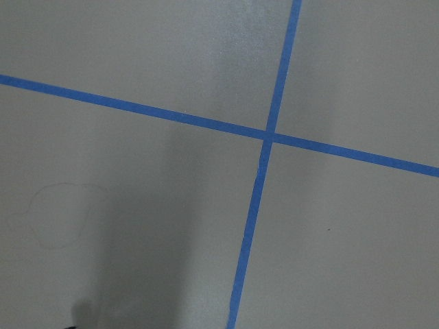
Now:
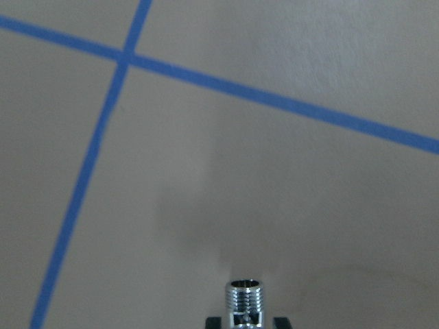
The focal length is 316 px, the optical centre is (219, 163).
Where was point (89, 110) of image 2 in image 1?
out of view
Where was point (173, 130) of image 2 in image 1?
out of view
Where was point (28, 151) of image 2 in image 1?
out of view
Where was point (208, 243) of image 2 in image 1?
out of view
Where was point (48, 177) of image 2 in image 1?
out of view
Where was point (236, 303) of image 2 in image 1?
out of view
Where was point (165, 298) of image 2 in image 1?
out of view
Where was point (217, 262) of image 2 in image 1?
out of view
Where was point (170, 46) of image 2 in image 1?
out of view
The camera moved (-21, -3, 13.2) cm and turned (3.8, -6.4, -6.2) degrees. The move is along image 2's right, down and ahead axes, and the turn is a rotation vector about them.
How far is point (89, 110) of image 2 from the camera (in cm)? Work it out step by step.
In image 1: out of view, so can't triangulate
Depth by eye ~ 24.3 cm
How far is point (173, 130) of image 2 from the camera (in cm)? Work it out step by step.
In image 1: out of view, so can't triangulate
Depth by eye ~ 23.5 cm
